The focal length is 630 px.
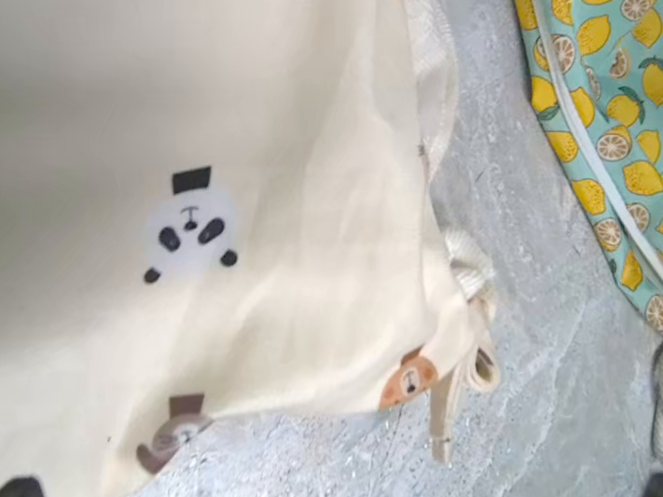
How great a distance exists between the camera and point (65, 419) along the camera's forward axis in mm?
176

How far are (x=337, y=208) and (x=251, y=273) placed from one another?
3.2 centimetres

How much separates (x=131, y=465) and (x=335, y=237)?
85 mm

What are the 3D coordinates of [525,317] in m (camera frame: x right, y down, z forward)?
(0.105, 0.033, 0.347)

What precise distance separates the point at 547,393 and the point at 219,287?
0.231 meters

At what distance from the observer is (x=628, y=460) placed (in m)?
0.388

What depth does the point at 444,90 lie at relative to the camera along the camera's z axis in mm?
307

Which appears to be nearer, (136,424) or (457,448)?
(136,424)

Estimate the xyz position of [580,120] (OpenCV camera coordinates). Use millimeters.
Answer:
(142, -69, 348)

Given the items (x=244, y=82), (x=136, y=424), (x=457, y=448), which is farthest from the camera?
(x=457, y=448)

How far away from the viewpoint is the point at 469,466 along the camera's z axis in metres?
0.325

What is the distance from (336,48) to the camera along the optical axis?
178mm

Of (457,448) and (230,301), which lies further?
(457,448)

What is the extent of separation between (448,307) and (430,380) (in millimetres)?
25

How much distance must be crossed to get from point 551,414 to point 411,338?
0.581ft

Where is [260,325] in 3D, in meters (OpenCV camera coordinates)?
(-0.021, 0.020, 0.196)

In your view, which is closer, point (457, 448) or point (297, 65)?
point (297, 65)

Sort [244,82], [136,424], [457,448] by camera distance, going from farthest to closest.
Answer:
[457,448], [136,424], [244,82]

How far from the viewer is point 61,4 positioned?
0.136 metres

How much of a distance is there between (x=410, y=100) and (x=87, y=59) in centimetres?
10.1

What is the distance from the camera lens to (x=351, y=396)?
0.698ft

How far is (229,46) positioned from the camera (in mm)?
162

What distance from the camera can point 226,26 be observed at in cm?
15.9
